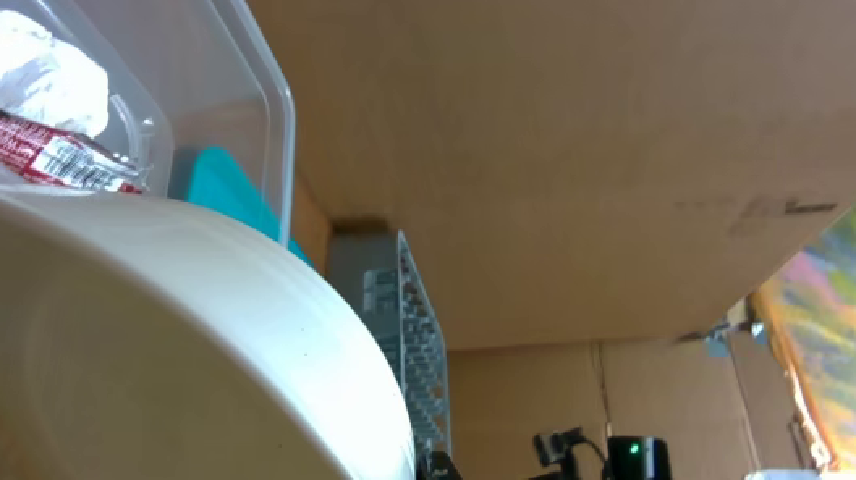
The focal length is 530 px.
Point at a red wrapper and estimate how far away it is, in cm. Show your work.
Location: (49, 155)
Edges: (10, 168), (25, 120)
Size in pixels = √((25 - 10)² + (168 - 120)²) = 50 px
True size ≈ 1.9 cm
Distance from the camera = focal length × true size / size in pixels = 530 × 1.9 / 50 = 20.1 cm
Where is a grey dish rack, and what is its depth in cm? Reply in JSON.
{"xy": [372, 270], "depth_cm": 71.4}
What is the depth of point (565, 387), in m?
1.284
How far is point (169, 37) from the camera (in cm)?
30.7
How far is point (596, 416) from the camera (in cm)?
125.5
